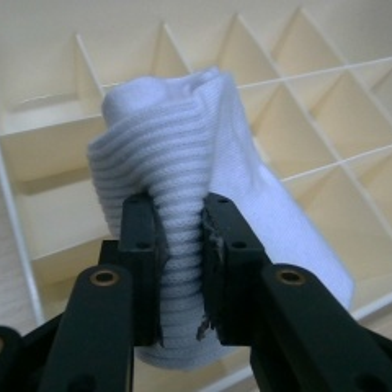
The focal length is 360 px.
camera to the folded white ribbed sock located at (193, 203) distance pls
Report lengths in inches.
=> 3.9 inches
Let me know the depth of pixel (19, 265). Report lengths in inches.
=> 7.1 inches
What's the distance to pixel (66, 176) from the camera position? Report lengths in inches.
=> 8.3 inches
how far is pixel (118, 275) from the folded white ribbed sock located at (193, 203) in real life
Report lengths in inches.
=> 1.4 inches
